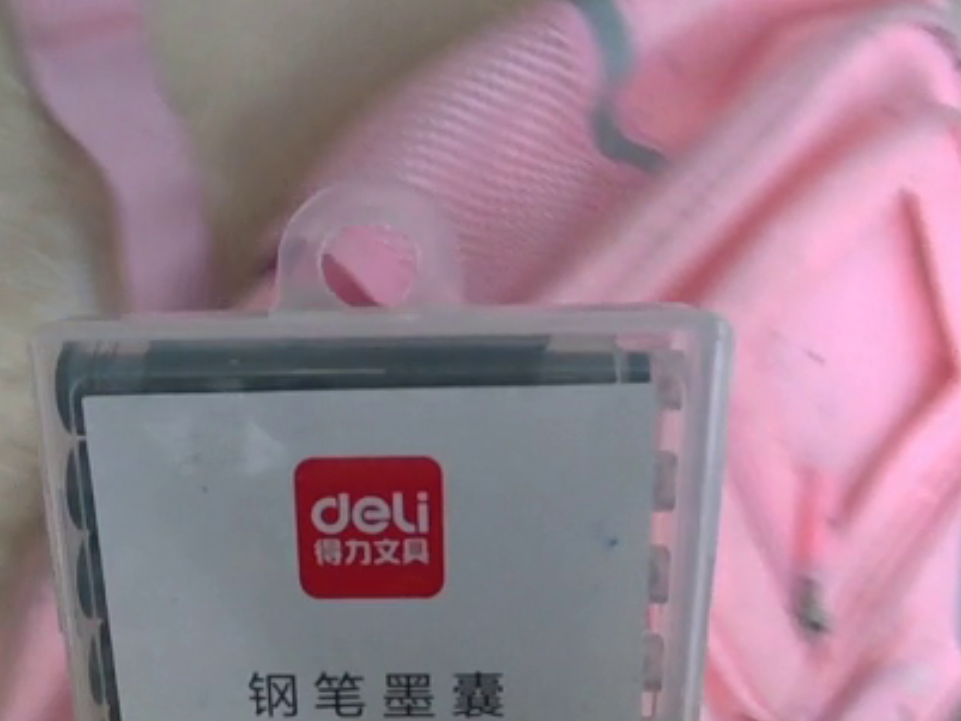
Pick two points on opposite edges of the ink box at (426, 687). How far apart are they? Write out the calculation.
True size: about 5.3 cm
Endpoints: (75, 687), (700, 687)
Apparent size = 700 - 75 = 625 px
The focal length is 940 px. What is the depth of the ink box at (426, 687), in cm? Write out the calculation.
Distance = focal length * true size / apparent size = 940 * 5.3 / 625 = 8.0 cm
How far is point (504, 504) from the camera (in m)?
0.07
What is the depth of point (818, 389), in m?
0.24
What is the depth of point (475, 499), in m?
0.07
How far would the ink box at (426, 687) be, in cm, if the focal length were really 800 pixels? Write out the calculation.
Distance = focal length * true size / apparent size = 800 * 5.3 / 625 = 6.8 cm
